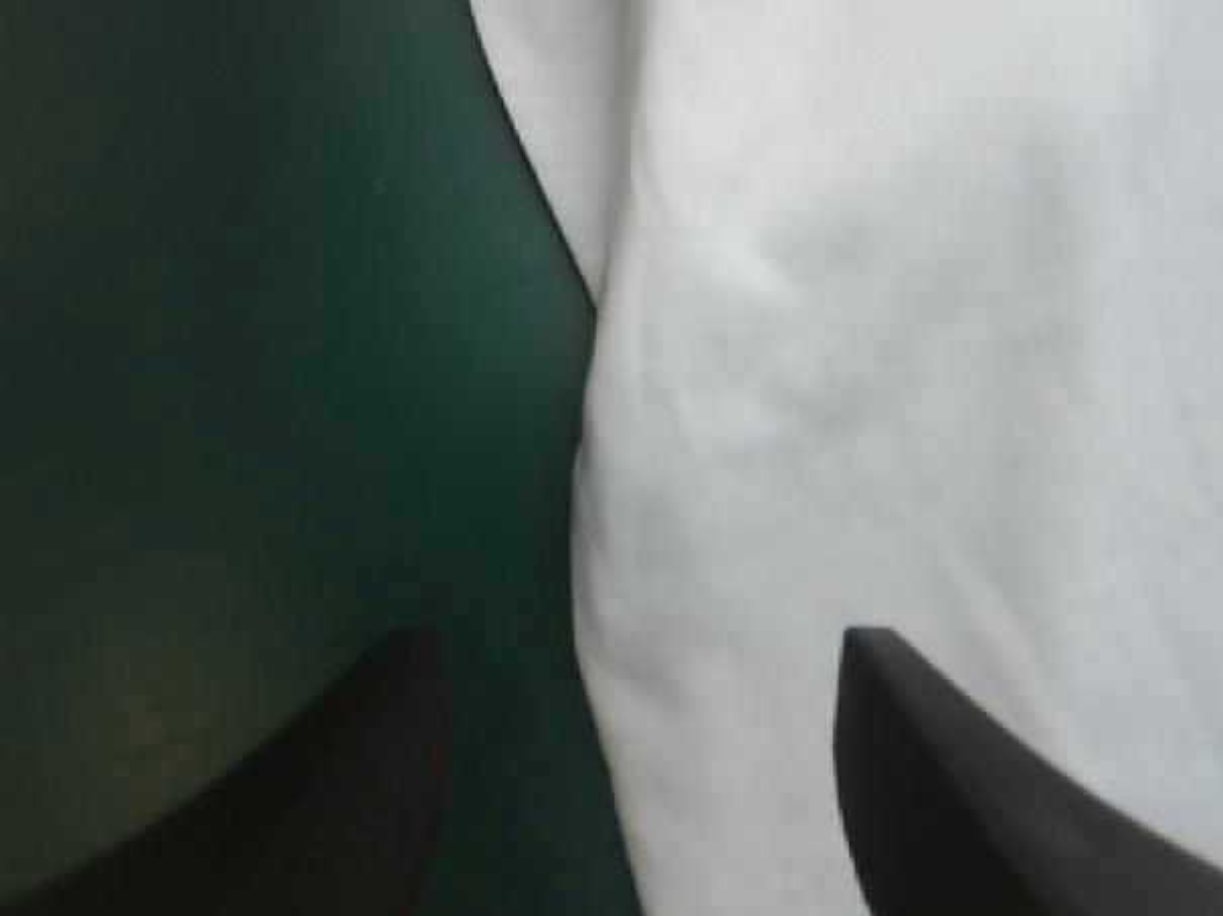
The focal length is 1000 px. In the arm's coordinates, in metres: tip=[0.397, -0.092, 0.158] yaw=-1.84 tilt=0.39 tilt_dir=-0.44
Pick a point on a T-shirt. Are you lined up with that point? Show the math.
T-shirt: pixel (936, 267)
Spot straight below the gripper: (622, 608)
Gap right in the image ≈ 0.063 m
Gap up in the image ≈ 0.063 m
Image right, in the arm's axes = (cos(yaw), sin(yaw)) = (cos(-1.84), sin(-1.84)) = (-0.266, -0.964)
Image up, in the arm's axes = (-sin(yaw), cos(yaw)) = (0.964, -0.266)
Move = gap right × image right + gap up × image up = 0.063 × (-0.266, -0.964) + 0.063 × (0.964, -0.266) = (0.044, -0.077) m
Goal = tip + move = (0.397, -0.092) + (0.044, -0.077) = (0.441, -0.169) m
Distance to move = √(0.044² + (-0.077)²) = 0.089 m
Lined up (within 0.02 m)? 0.089 ≥ 0.02, so no
